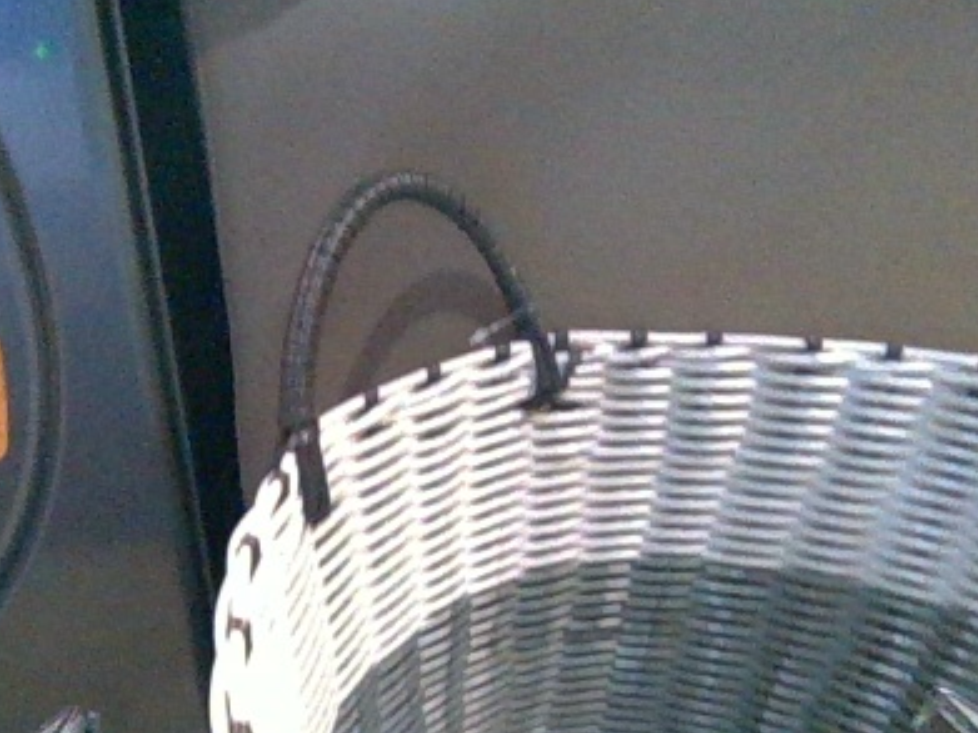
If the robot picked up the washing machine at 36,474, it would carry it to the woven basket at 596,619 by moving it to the right in the frame.
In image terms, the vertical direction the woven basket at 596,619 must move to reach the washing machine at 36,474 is up.
